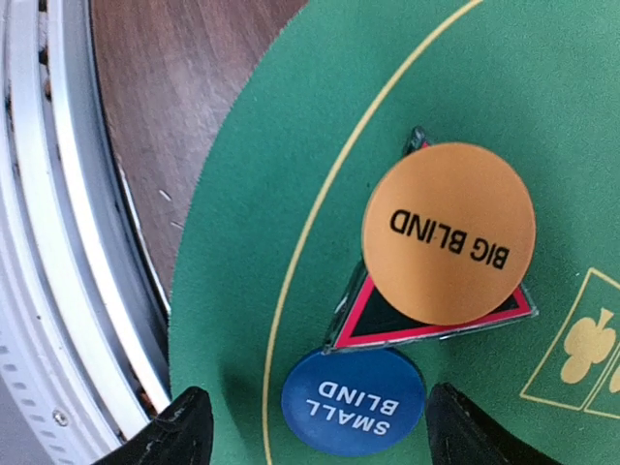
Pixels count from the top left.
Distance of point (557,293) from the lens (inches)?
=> The camera is 3.6 in from point (557,293).
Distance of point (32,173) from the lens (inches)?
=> The camera is 4.0 in from point (32,173).
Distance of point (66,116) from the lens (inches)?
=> The camera is 3.8 in from point (66,116).
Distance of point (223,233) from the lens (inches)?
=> The camera is 3.8 in from point (223,233).
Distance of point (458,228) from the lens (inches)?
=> The camera is 3.0 in from point (458,228).
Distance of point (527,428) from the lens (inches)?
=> The camera is 3.9 in from point (527,428).
